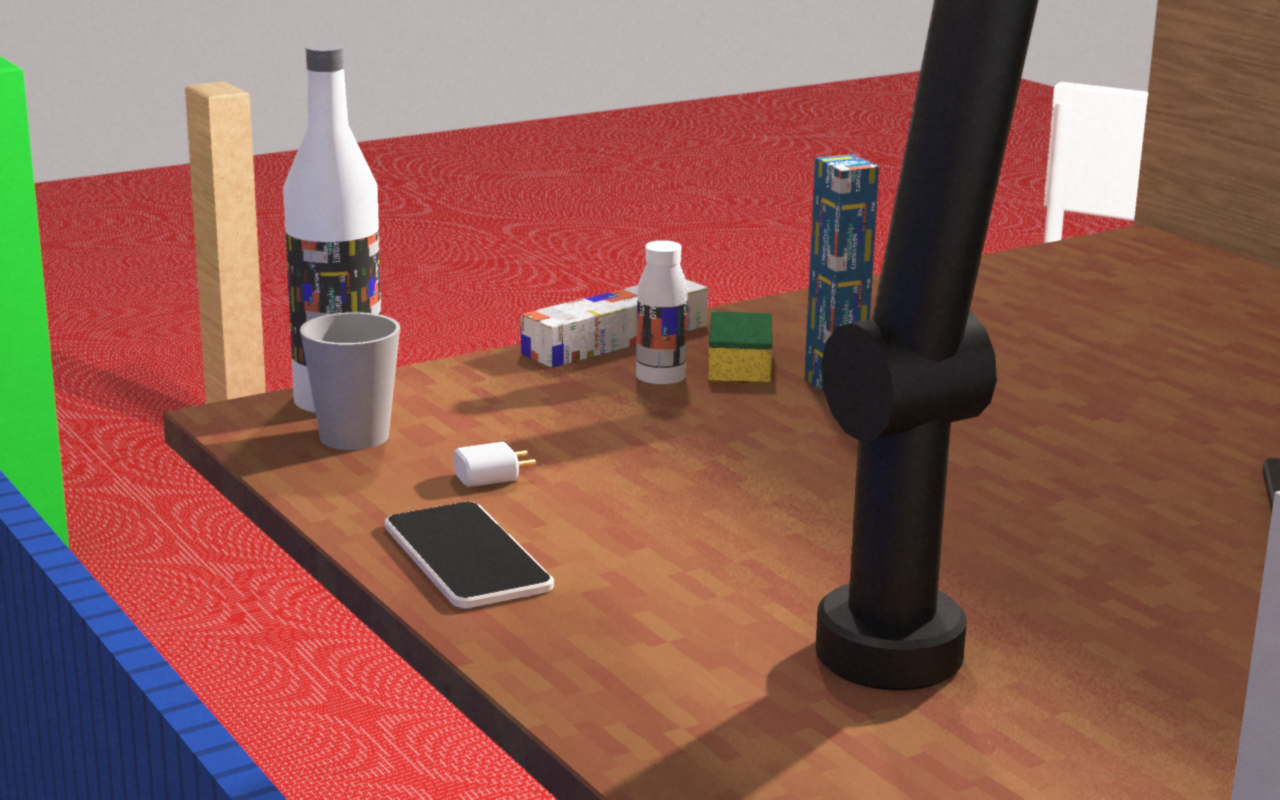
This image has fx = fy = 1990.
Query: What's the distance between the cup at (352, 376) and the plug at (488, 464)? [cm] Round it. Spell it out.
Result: Fourteen centimetres
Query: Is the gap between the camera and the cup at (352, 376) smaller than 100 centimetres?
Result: No
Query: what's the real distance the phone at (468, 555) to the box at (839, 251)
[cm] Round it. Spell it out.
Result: Forty-seven centimetres
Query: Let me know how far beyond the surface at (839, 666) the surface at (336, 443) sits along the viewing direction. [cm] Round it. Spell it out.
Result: Thirty-four centimetres
